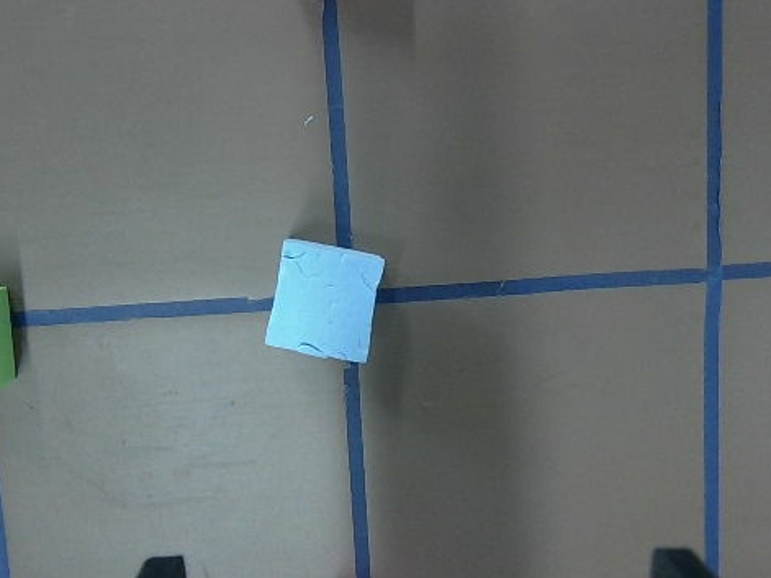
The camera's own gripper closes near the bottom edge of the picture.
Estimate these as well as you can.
In the pointing direction, the distance still to close between the jaws and the pale sky-blue foam cube at [323, 310] is 27.3 cm.
To face the pale sky-blue foam cube at [323, 310] head-on, the hand should translate 3.2 cm left and 1.9 cm up.
